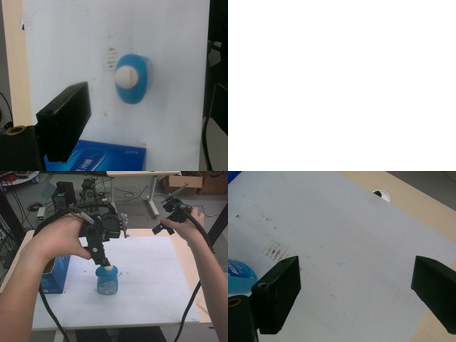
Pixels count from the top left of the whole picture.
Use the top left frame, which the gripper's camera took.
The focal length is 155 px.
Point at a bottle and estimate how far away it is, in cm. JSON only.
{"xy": [135, 78], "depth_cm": 21.6}
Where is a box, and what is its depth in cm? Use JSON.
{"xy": [100, 157], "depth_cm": 37.8}
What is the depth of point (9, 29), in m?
0.480
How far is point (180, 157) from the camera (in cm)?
41.2
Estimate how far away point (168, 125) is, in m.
0.408
